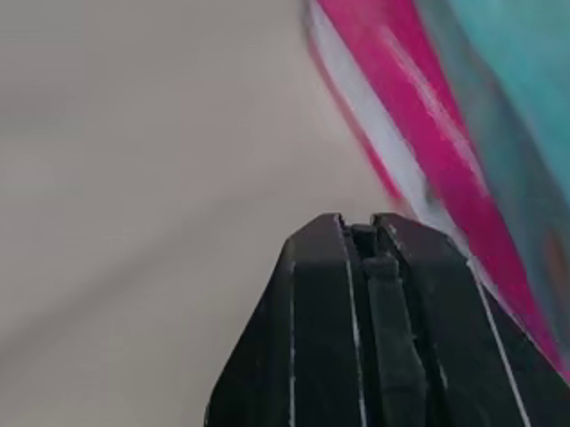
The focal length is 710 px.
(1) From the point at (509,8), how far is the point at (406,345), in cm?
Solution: 13.8 centimetres.
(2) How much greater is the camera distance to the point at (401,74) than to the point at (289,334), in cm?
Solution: 13.6 centimetres.
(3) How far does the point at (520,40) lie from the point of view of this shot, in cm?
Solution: 17.2 centimetres.
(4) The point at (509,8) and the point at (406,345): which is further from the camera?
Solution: The point at (509,8).
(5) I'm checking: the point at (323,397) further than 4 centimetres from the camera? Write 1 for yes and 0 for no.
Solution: 1
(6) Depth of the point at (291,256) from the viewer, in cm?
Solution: 7.9 centimetres.
